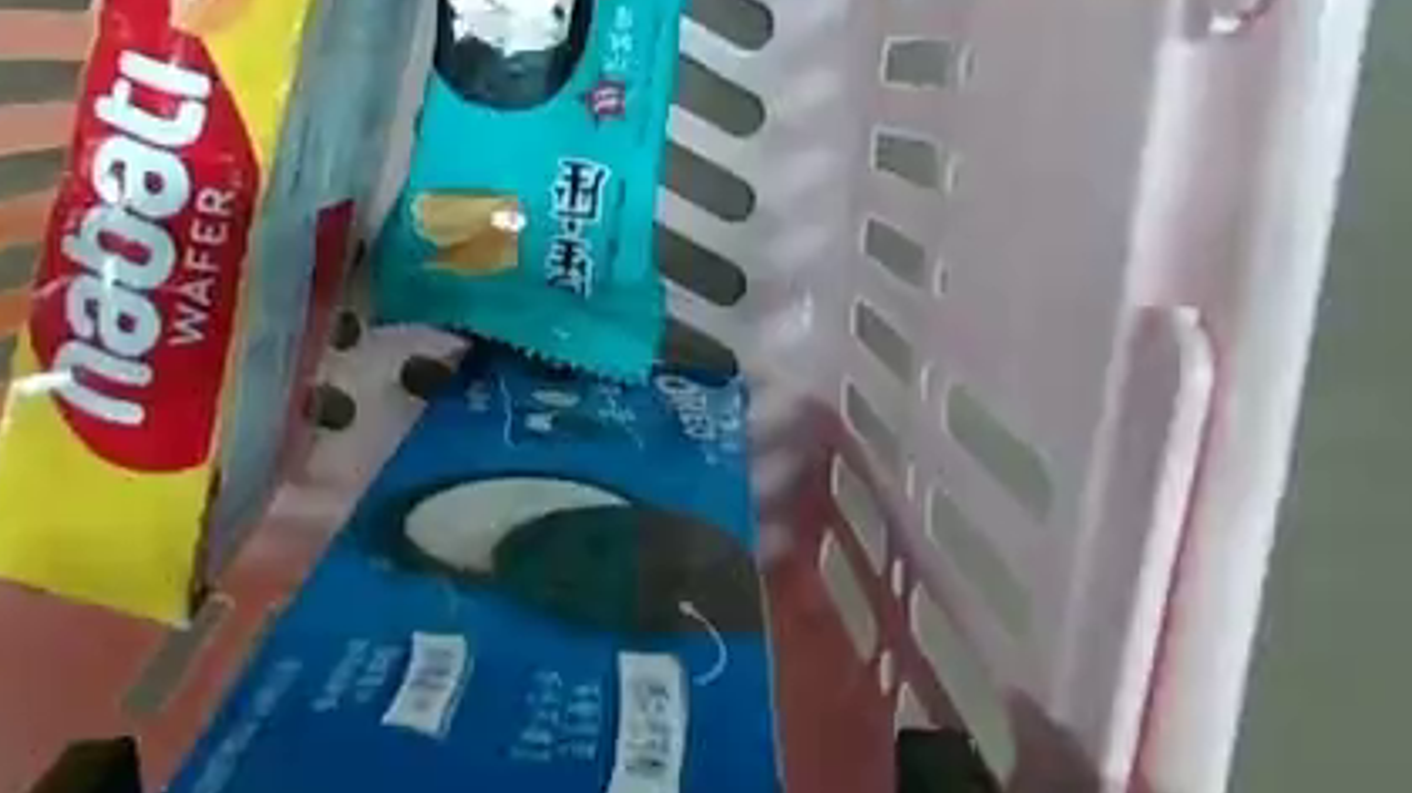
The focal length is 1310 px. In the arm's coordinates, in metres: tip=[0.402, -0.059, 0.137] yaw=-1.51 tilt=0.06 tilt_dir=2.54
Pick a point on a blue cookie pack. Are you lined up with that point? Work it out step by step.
Blue cookie pack: pixel (482, 754)
Spot straight below the gripper: (531, 743)
Gap right in the image ~ -0.002 m
Gap up in the image ~ 0.013 m
Image right, in the arm's axes = (cos(yaw), sin(yaw)) = (cos(-1.51), sin(-1.51)) = (0.061, -0.998)
Image up, in the arm's axes = (-sin(yaw), cos(yaw)) = (0.998, 0.061)
Move = gap right * image right + gap up * image up = -0.002 * (0.061, -0.998) + 0.013 * (0.998, 0.061) = (0.013, 0.003) m
Target = tip + move = (0.402, -0.059) + (0.013, 0.003) = (0.415, -0.056) m
Length of the move = sqrt(0.013**2 + 0.003**2) = 0.013 m
Lined up (within 0.02 m)? 0.013 < 0.02, so yes
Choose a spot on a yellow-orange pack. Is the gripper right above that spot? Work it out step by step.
Yellow-orange pack: pixel (210, 115)
Spot straight below the gripper: (531, 743)
Gap right in the image ~ -0.047 m
Gap up in the image ~ 0.074 m
Image right, in the arm's axes = (cos(yaw), sin(yaw)) = (cos(-1.51), sin(-1.51)) = (0.061, -0.998)
Image up, in the arm's axes = (-sin(yaw), cos(yaw)) = (0.998, 0.061)
Move = gap right * image right + gap up * image up = -0.047 * (0.061, -0.998) + 0.074 * (0.998, 0.061) = (0.071, 0.051) m
Target = tip + move = (0.402, -0.059) + (0.071, 0.051) = (0.473, -0.008) m
Length of the move = sqrt(0.071**2 + 0.051**2) = 0.087 m
Lined up (within 0.02 m)? 0.087 >= 0.02, so no
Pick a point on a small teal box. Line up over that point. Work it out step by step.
Small teal box: pixel (556, 11)
Spot straight below the gripper: (531, 743)
Gap right in the image ~ -0.004 m
Gap up in the image ~ 0.090 m
Image right, in the arm's axes = (cos(yaw), sin(yaw)) = (cos(-1.51), sin(-1.51)) = (0.061, -0.998)
Image up, in the arm's axes = (-sin(yaw), cos(yaw)) = (0.998, 0.061)
Move = gap right * image right + gap up * image up = -0.004 * (0.061, -0.998) + 0.090 * (0.998, 0.061) = (0.090, 0.009) m
Target = tip + move = (0.402, -0.059) + (0.090, 0.009) = (0.492, -0.050) m
Length of the move = sqrt(0.090**2 + 0.009**2) = 0.090 m
Lined up already (within 0.02 m)? 0.090 >= 0.02, so no
